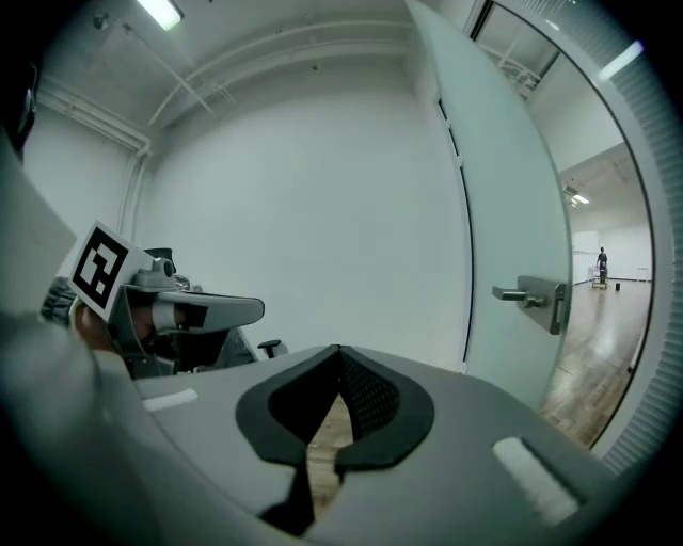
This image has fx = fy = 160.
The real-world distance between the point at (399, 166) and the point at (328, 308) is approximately 109.0cm.
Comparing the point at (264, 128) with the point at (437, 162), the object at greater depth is the point at (264, 128).
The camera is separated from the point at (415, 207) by 95.6cm.
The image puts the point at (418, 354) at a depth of 100.1cm.
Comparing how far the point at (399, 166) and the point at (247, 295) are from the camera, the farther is the point at (247, 295).
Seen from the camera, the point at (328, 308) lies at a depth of 105.9cm.
